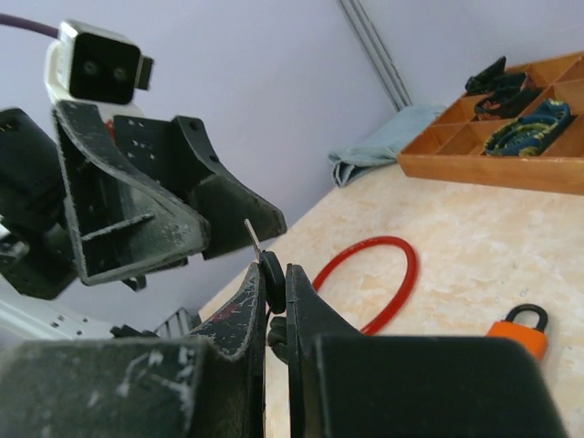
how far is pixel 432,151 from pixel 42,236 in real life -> Roughly 60.3 cm in a straight line.
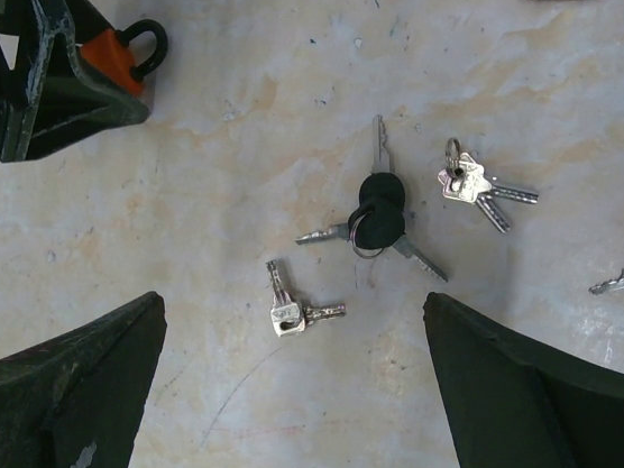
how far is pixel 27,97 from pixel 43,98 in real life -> Roughly 2.3 cm in a straight line.
